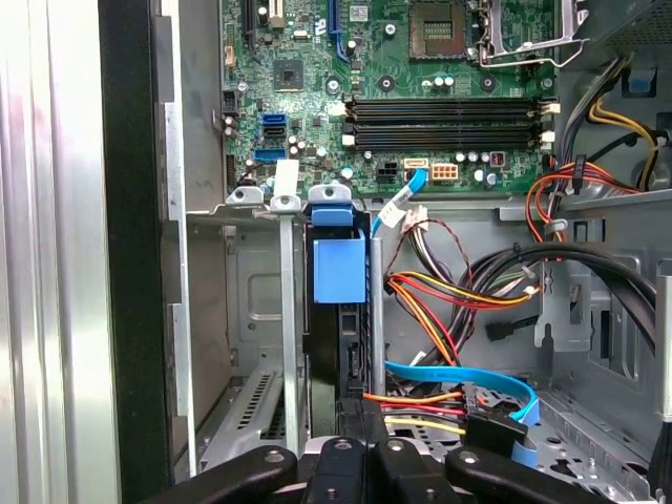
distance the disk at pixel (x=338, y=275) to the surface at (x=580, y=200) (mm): 202
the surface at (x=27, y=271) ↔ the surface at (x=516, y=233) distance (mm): 388
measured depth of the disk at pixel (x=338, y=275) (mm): 171
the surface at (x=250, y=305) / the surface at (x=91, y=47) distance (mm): 235
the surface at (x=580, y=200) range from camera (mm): 279
